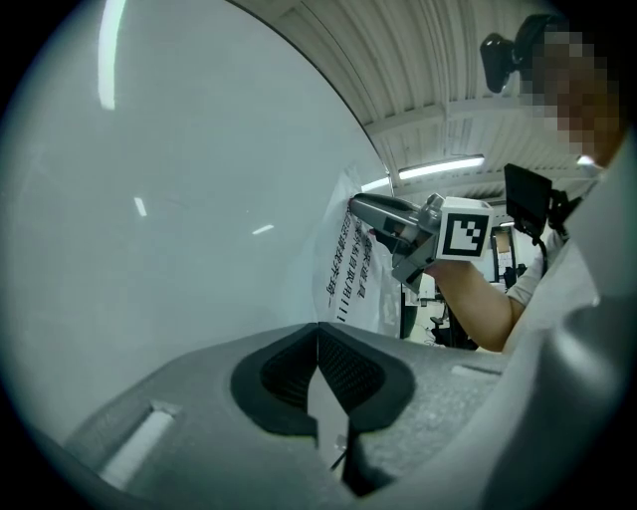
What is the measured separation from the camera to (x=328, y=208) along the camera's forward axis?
18.2 centimetres

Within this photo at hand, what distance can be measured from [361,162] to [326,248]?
267 millimetres

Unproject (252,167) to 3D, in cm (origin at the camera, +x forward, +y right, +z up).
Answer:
(10.4, -5.2, 6.8)

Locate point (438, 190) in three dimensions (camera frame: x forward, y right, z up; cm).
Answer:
(231.5, 230.3, 120.9)

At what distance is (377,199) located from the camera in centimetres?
21.7

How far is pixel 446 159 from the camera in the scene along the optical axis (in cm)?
133.0

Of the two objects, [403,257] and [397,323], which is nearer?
[403,257]

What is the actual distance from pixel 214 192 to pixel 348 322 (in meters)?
0.198

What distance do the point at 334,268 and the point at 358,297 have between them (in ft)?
0.249

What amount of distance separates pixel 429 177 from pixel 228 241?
336.0 cm

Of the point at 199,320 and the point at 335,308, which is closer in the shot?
the point at 199,320

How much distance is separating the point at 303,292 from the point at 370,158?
44.2 cm

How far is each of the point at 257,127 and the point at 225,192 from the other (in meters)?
0.075

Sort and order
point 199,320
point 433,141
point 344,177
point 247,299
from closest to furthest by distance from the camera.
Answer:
point 199,320
point 247,299
point 344,177
point 433,141

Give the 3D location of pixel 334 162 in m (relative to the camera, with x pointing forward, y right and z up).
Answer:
(0.210, 0.025, 0.140)

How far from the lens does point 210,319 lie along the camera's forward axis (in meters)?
0.074

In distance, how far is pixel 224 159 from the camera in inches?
3.38

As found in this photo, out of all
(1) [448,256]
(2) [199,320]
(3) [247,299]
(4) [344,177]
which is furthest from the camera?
(4) [344,177]

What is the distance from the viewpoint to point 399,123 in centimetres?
119.7

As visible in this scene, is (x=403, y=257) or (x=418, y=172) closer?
(x=403, y=257)

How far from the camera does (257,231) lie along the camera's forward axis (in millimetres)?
106

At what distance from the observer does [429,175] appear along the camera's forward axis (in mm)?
2213

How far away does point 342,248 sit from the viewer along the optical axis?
0.196 m
